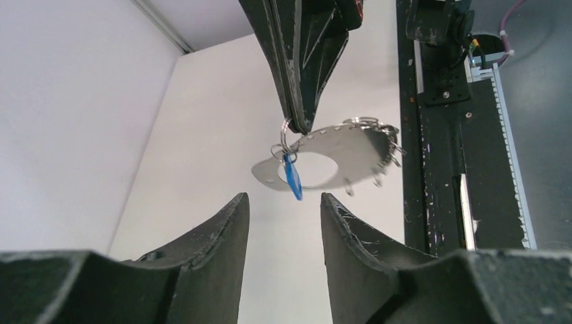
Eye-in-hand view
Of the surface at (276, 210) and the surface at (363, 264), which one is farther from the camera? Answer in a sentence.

My answer is the surface at (276, 210).

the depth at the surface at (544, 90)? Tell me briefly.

Approximately 0.452 metres.

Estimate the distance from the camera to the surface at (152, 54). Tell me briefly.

0.901 metres.

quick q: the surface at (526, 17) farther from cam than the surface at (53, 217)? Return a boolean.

false

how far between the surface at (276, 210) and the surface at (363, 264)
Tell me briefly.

About 0.521 metres.

